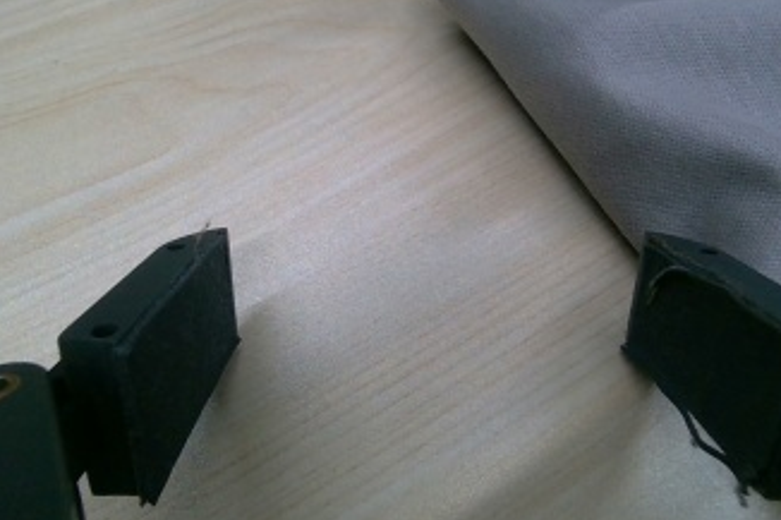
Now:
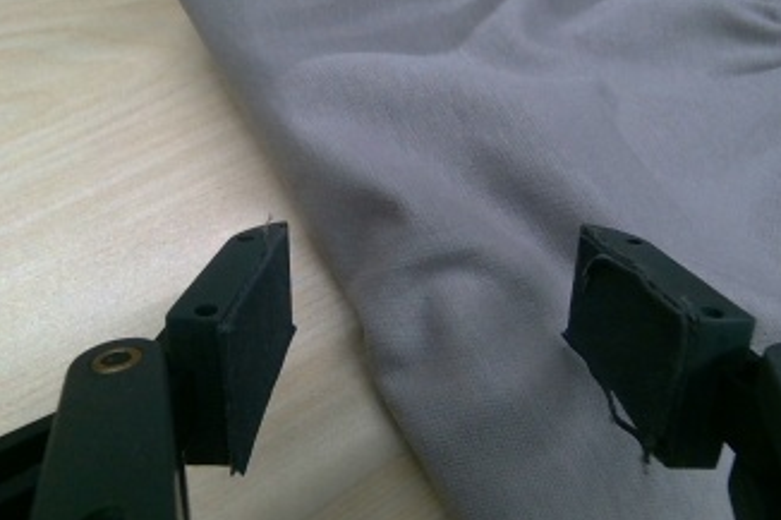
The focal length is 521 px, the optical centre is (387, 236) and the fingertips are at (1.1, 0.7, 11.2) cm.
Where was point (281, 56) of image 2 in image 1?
[579, 9]
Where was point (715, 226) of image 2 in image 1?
out of view
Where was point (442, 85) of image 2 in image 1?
out of view
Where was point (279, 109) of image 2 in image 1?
[586, 68]
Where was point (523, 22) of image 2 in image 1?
out of view
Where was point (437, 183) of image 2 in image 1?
out of view
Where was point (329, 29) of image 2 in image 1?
out of view
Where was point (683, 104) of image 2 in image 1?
out of view
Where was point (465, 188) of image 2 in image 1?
out of view
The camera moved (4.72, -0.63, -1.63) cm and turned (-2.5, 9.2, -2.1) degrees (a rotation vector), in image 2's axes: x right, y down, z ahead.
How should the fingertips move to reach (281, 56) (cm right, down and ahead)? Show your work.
Match in image 1: (579, 9)
Lens distortion: small
With the camera's turn undone = (579, 9) rotated by (2.5, -9.2, 2.1) degrees = (500, -2)
Parallax in x = 500 - 281 = 219 px
Pixels from centre = 500 - 387 = 113 px
Depth = (focal length * move right - pixels from centre * move ahead) / parallax = (521 * 4.72 - 113 * (-1.63)) / 219 = (2459.12 - (-184.19)) / 219 = 2643.31 / 219 = 12.1 cm
Right of the camera = (x - centre x) * depth / focal length = (281 - 387) * 12.1 / 521 = -2.5 cm
Down from the camera = (y - centre y) * depth / focal length = (56 - 236) * 12.1 / 521 = -4.2 cm
From the fingertips = (right, down, depth) - fingertips = (-2.5, -4.2, 12.1) - (1.1, 0.7, 11.2) = (-3.6, -4.9, 0.9) cm
Between the fingers? no
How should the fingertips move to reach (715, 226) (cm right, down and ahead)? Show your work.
Match in image 1: out of view, so can't triangulate
Depth ≈ 12.9 cm
Right of the camera = (x - centre x) * depth / focal length = (715 - 387) * 12.9 / 521 = 8.1 cm
Down from the camera = (y - centre y) * depth / focal length = (226 - 236) * 12.9 / 521 = -0.2 cm
From the fingertips = (right, down, depth) - fingertips = (8.1, -0.2, 12.9) - (1.1, 0.7, 11.2) = (7.0, -0.9, 1.7) cm
Between the fingers? no
